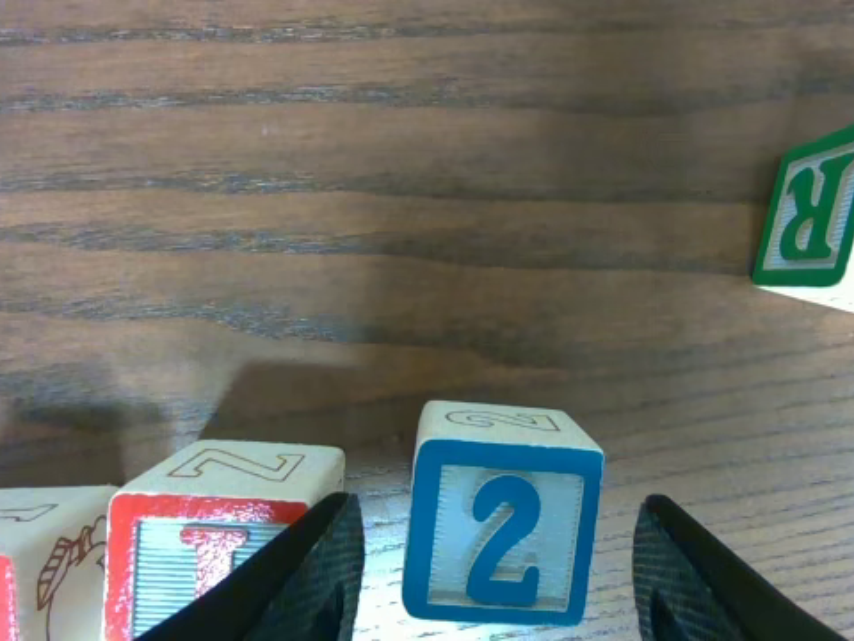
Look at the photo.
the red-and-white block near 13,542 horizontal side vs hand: Left.
